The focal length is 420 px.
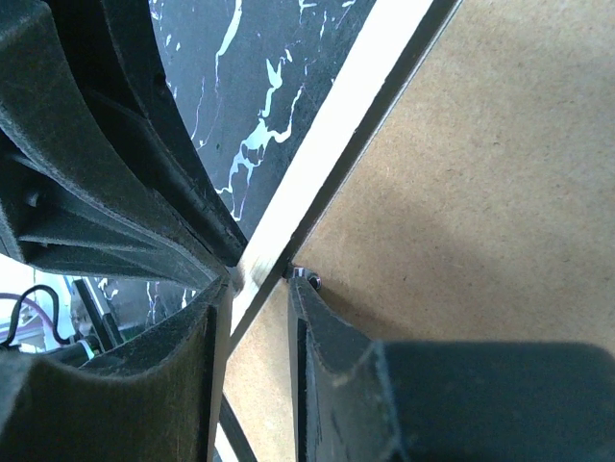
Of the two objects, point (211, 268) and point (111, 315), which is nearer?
point (211, 268)

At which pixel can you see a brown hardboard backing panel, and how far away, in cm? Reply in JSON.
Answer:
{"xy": [525, 192], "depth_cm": 9.4}

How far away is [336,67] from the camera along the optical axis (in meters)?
0.141

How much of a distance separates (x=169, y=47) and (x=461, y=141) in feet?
0.589

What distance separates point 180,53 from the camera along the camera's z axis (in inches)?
8.40

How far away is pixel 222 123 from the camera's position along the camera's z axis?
19.4 cm

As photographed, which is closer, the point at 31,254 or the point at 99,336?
the point at 31,254

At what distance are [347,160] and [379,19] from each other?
3.8 centimetres

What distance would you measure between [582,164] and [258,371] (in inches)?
5.63

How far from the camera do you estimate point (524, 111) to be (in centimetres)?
9.2

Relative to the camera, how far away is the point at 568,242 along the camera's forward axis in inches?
3.54

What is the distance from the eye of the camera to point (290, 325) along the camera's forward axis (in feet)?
0.445

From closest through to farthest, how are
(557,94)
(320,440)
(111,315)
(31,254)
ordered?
(320,440), (557,94), (31,254), (111,315)

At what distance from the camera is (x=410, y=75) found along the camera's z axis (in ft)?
0.359

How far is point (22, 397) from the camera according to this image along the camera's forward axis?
0.103 feet

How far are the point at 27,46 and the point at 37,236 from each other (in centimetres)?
7.1

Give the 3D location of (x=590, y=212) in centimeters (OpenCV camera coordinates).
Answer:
(5.6, -0.4, 8.6)

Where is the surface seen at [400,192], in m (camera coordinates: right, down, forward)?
(0.025, -0.010, 0.117)
